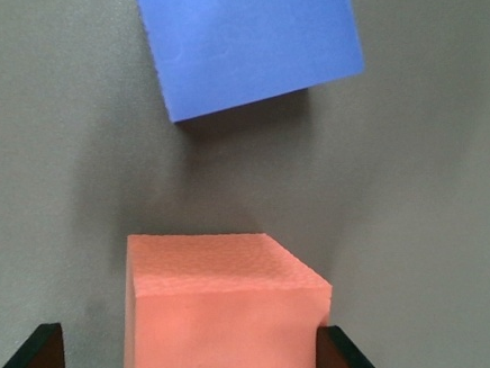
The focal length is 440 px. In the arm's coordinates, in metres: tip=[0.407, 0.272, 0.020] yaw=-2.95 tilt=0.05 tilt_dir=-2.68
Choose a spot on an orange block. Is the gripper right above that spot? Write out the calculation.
Orange block: pixel (226, 312)
Going straight down, the gripper lands at: (191, 329)
Error right in the image ≈ 0.011 m
Error up in the image ≈ 0.019 m
Image right, in the arm's axes = (cos(yaw), sin(yaw)) = (cos(-2.95), sin(-2.95)) = (-0.982, -0.190)
Image up, in the arm's axes = (-sin(yaw), cos(yaw)) = (0.190, -0.982)
Move = error right × image right + error up × image up = 0.011 × (-0.982, -0.190) + 0.019 × (0.190, -0.982) = (-0.007, -0.021) m
New position = tip + move = (0.407, 0.272) + (-0.007, -0.021) = (0.400, 0.251) m
Length of the move = √((-0.007)² + (-0.021)²) = 0.022 m
Lined up (within 0.02 m)? 0.022 ≥ 0.02, so no
